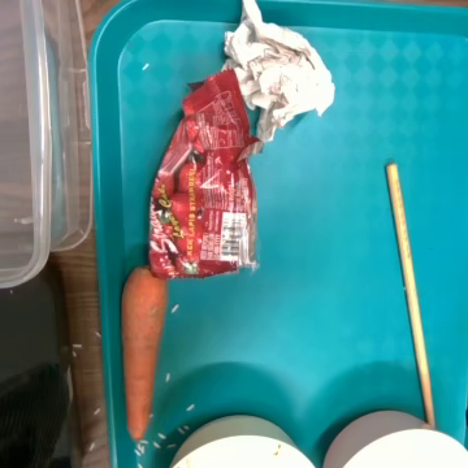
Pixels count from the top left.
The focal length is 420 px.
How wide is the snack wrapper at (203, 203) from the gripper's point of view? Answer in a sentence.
The snack wrapper at (203, 203) has a width of 61 mm.
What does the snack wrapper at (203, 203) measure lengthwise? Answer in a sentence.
The actual length of the snack wrapper at (203, 203) is close to 126 mm.
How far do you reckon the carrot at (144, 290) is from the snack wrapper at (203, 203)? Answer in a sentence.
The actual distance between the carrot at (144, 290) and the snack wrapper at (203, 203) is close to 69 mm.
